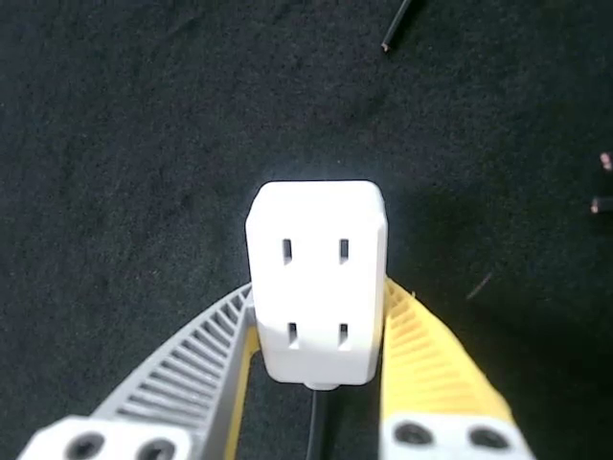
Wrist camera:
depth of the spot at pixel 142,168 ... 0.146 meters
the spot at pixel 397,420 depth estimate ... 0.076 meters
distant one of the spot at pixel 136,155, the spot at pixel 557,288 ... The spot at pixel 136,155
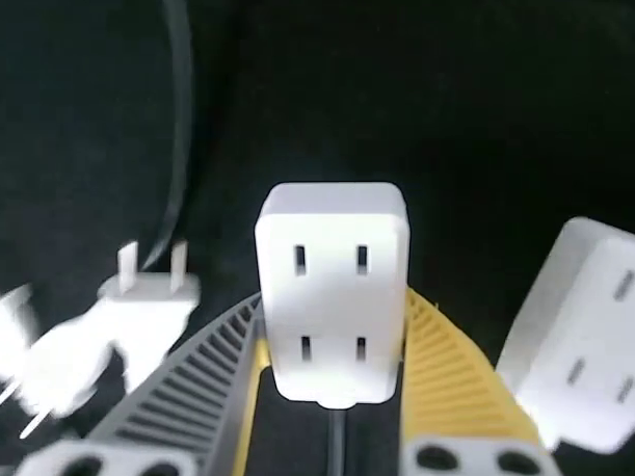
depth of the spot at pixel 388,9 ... 0.114 meters
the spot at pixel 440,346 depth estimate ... 0.101 meters
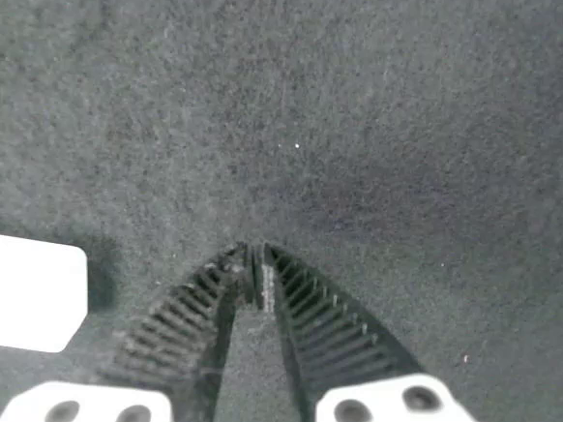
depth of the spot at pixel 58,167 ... 0.134 meters
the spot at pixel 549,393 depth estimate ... 0.161 meters
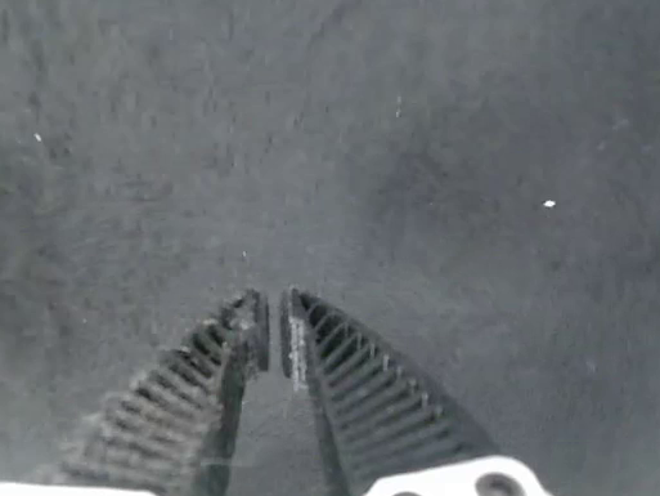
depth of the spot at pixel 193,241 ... 0.160 meters
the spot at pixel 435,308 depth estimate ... 0.172 meters
